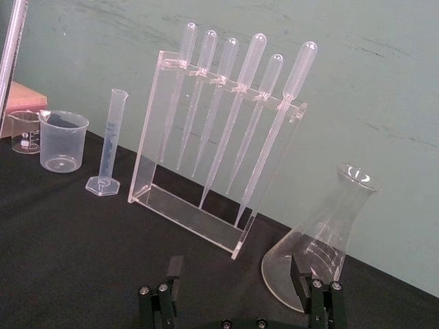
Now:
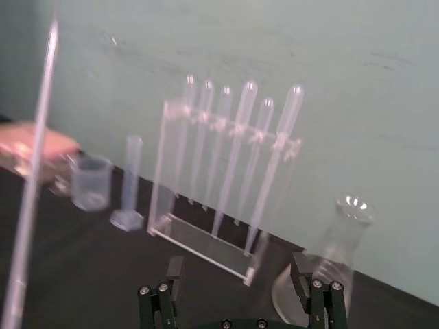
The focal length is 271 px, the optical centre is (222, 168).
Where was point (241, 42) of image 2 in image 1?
[234, 14]
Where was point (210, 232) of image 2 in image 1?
[196, 203]
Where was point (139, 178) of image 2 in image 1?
[117, 146]
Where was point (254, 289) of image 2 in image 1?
[242, 264]
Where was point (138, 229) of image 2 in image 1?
[117, 197]
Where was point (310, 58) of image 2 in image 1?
[304, 37]
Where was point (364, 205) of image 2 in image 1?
[366, 177]
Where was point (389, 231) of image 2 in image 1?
[364, 217]
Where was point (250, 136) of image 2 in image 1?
[253, 93]
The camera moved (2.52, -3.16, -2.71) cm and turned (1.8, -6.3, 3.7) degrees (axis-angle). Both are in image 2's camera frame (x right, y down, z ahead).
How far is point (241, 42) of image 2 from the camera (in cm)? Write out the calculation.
Match in image 1: (234, 14)
Lens distortion: small
Without the rotation = (234, 14) rotated by (-1.8, 6.3, -3.7) degrees = (254, 22)
Disparity in y = 22 − 42 = -20 px
Pixels from centre = 22 − 168 = -146 px
Depth = (focal length × move down − pixels from centre × move ahead) ÷ disparity = (271 × (-3.16) − (-146) × (-2.71)) ÷ (-20) = (-856.36 − 395.66) ÷ (-20) = -1252.02 ÷ (-20) = 62.6 cm
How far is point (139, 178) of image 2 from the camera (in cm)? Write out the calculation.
Match in image 1: (117, 146)
Lens distortion: small
Without the rotation = (117, 146) rotated by (-1.8, 6.3, -3.7) degrees = (149, 161)
Disparity in y = 161 − 178 = -17 px
Pixels from centre = 161 − 168 = -7 px
Depth = (focal length × move down − pixels from centre × move ahead) ÷ disparity = (271 × (-3.16) − (-7) × (-2.71)) ÷ (-17) = (-856.36 − 18.97) ÷ (-17) = -875.33 ÷ (-17) = 51.5 cm
